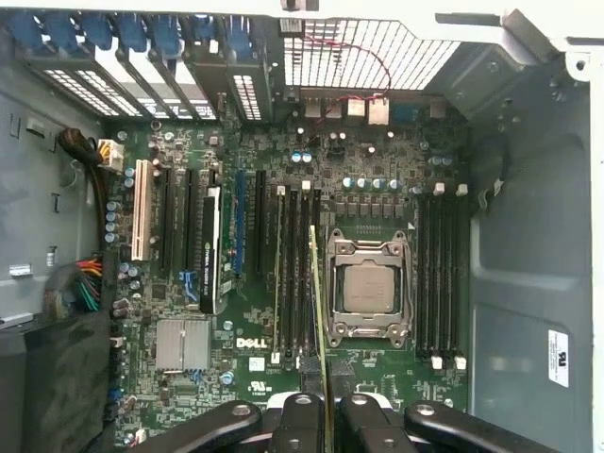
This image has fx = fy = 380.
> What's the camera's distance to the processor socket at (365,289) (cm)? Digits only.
32.3
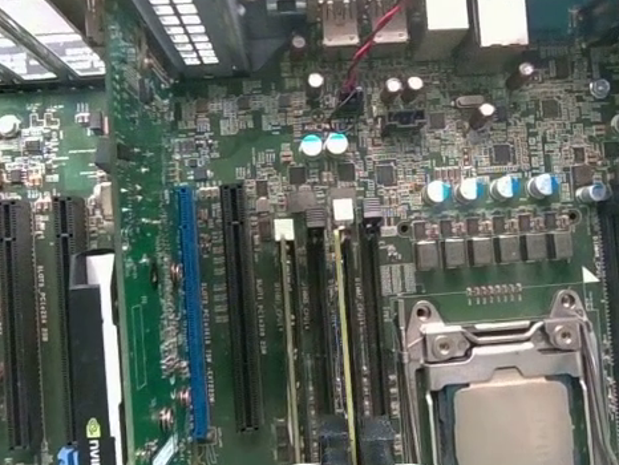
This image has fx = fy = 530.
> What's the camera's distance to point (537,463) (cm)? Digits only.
18.9
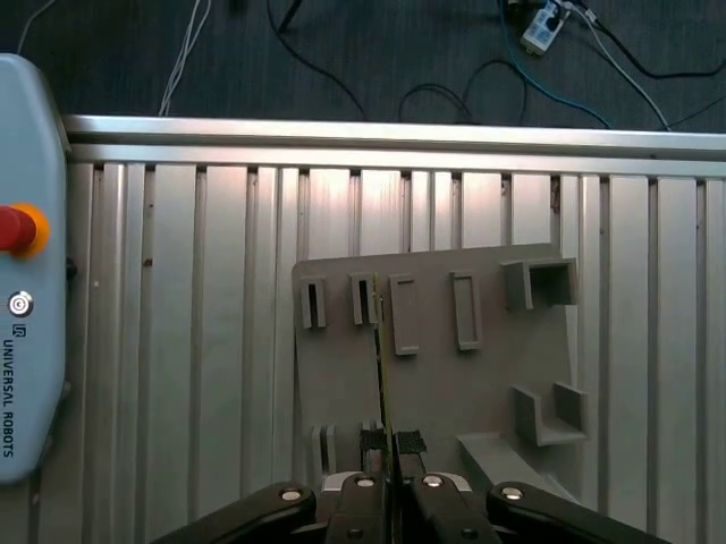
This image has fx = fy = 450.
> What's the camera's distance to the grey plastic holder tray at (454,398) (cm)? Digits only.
33.9
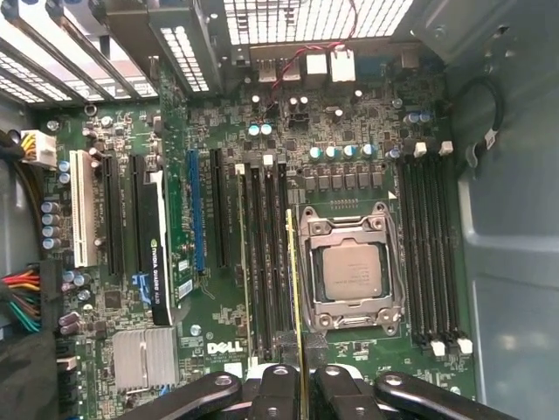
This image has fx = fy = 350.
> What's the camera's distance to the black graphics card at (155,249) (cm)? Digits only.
19.6
